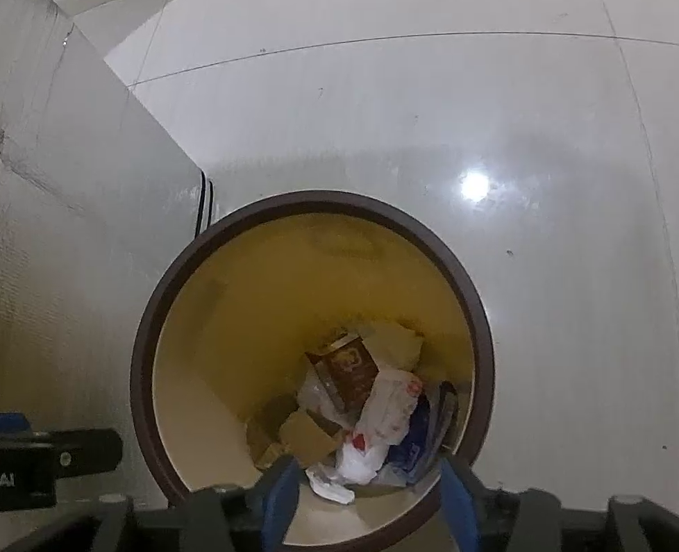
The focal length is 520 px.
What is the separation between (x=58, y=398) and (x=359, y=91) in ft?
1.842

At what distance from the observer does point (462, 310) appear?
32.3 centimetres

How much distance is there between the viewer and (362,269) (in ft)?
1.448

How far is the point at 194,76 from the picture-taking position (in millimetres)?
809

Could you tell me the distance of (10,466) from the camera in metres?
0.130

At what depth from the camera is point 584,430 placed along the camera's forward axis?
19.92 inches

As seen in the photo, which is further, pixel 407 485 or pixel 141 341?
pixel 407 485

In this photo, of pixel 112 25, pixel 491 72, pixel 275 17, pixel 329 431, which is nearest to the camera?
pixel 329 431

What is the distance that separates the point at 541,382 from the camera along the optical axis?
53.5 cm

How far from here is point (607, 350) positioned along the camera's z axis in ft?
1.732

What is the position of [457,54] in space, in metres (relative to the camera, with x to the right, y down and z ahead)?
(0.167, -0.333, 0.707)

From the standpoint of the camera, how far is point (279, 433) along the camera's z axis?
48.9 centimetres

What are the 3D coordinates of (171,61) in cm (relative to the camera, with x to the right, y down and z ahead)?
(-30.1, -38.9, 83.9)

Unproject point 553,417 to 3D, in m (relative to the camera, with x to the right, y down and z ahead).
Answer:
(0.235, 0.152, 0.519)

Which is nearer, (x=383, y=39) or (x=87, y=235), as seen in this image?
(x=87, y=235)

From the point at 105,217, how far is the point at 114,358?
138mm

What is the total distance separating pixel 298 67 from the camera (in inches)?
29.97

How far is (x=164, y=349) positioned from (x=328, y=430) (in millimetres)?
193

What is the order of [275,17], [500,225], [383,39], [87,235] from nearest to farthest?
[87,235] < [500,225] < [383,39] < [275,17]

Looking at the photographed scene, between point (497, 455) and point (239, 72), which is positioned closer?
point (497, 455)

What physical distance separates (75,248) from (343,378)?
0.297 meters

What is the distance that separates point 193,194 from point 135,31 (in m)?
0.515

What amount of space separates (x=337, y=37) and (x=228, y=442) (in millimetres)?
630
